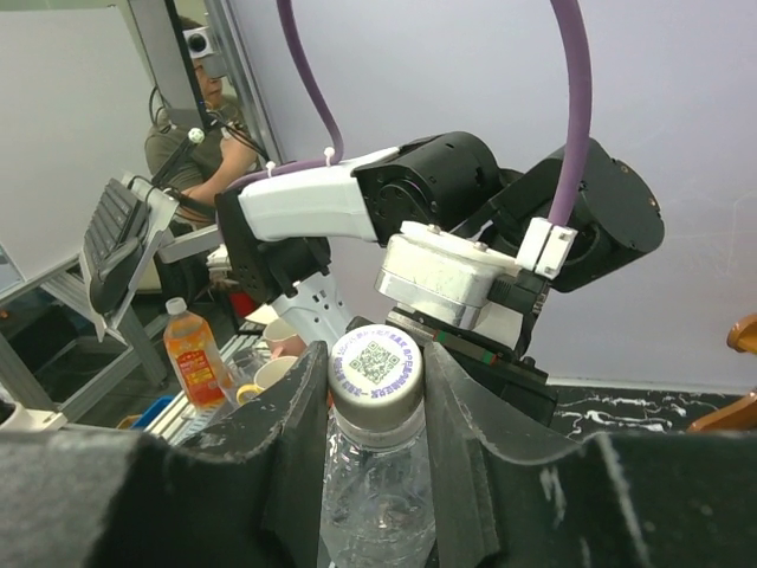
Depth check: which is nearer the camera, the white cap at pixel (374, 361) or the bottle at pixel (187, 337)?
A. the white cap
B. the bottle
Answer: A. the white cap
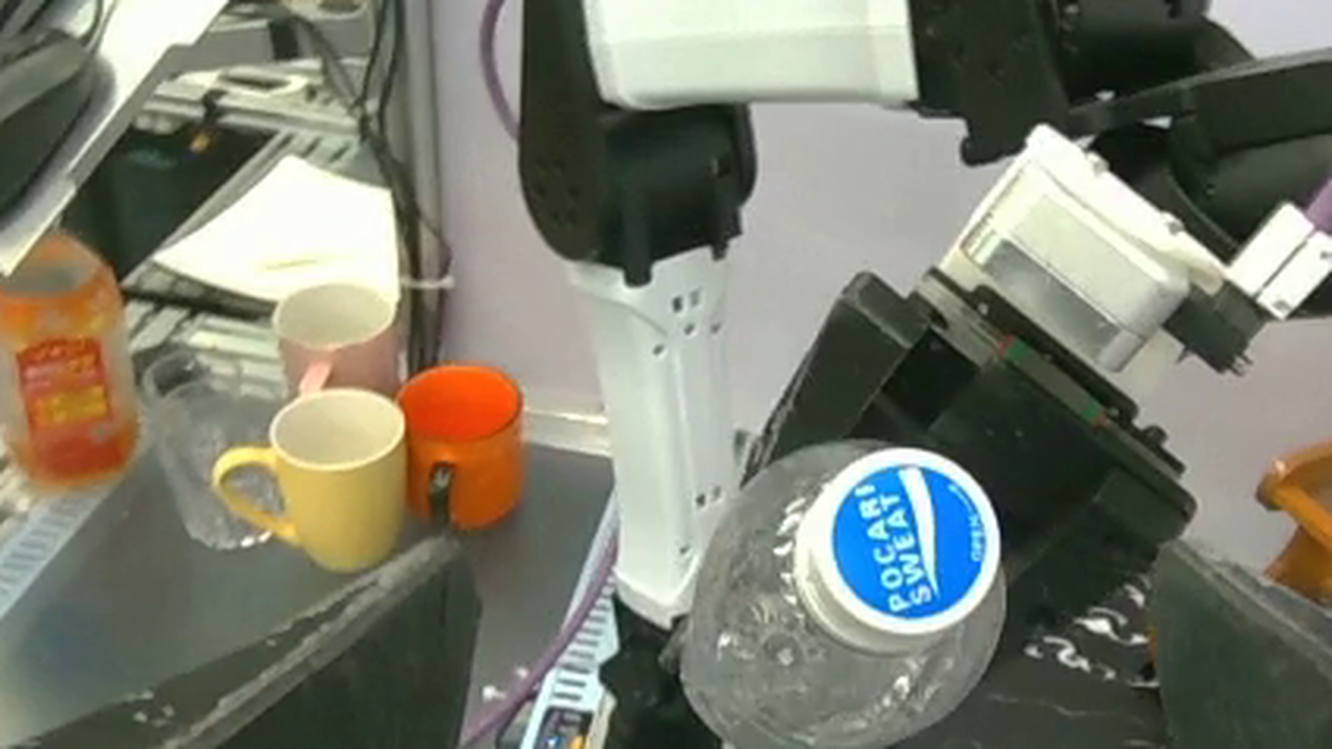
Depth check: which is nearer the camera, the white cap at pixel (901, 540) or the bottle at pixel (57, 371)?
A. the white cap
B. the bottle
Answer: A. the white cap
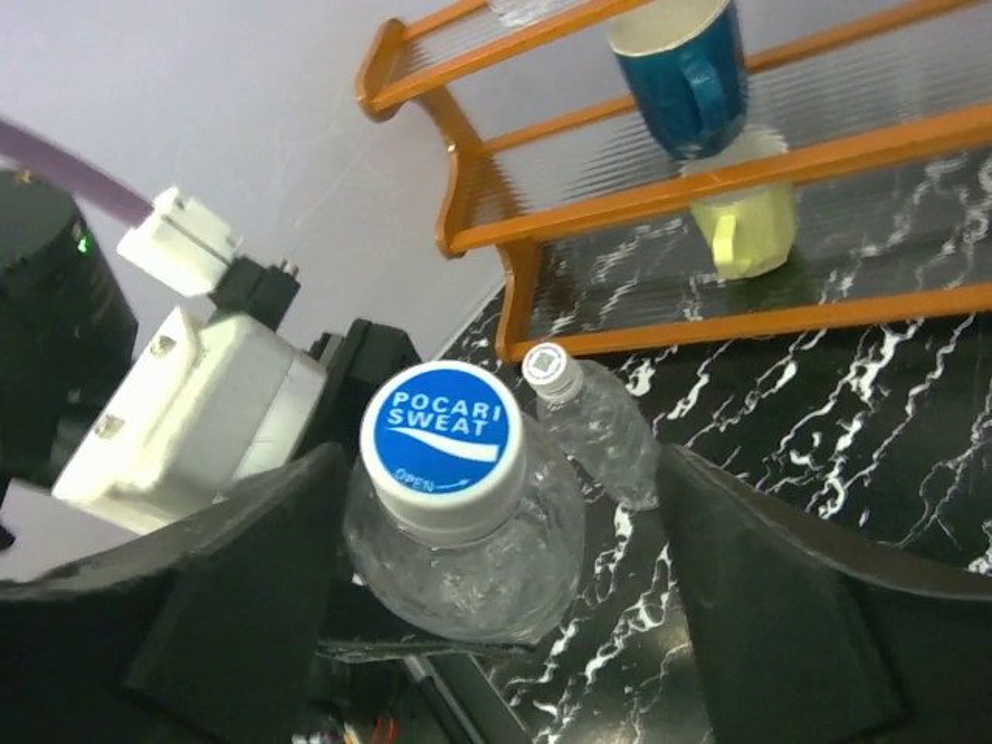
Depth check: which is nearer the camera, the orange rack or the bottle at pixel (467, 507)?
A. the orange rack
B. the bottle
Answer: B. the bottle
